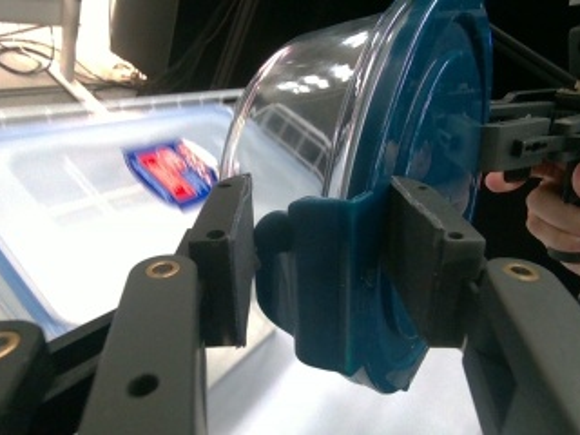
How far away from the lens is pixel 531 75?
3.251 feet

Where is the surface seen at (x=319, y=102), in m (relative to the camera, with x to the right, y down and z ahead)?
(0.010, -0.038, 0.130)

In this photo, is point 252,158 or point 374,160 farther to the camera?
point 252,158

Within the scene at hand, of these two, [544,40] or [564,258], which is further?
[544,40]

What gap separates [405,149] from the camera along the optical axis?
12.5 centimetres

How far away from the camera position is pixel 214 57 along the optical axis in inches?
65.96

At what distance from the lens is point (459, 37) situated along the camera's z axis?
0.159 meters

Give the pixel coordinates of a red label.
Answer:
[174,176]

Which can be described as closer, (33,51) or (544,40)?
(544,40)

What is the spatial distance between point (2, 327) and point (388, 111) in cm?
9.9

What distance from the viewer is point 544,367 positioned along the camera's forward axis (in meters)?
0.053

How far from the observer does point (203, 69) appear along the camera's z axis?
5.670 ft

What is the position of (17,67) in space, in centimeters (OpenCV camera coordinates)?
(-117.3, -64.4, 169.0)

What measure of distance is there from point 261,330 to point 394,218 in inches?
15.77

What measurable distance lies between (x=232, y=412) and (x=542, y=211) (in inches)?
13.50

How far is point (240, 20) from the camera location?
59.08 inches

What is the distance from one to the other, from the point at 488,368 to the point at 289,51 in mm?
137

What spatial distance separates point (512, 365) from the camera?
2.44 inches
